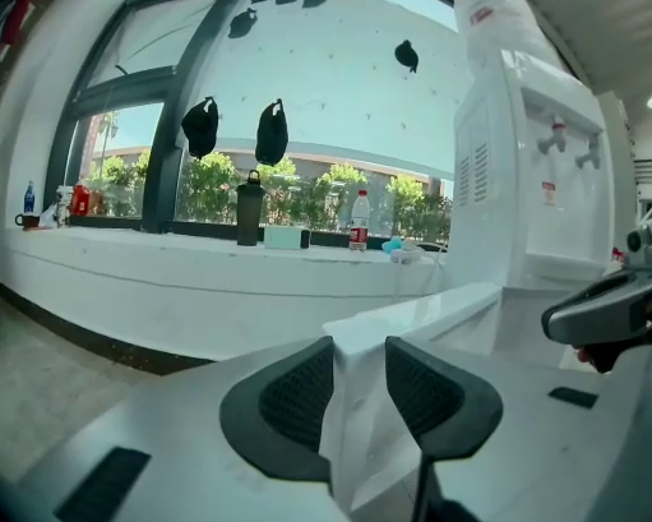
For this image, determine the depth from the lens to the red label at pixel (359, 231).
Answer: Maybe 65.0 centimeters.
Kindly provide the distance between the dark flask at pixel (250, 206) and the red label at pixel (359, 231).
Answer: I get 36.4 centimeters.
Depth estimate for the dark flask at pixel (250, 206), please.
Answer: It's about 58.1 centimeters away.
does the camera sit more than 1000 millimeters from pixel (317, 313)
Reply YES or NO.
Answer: NO
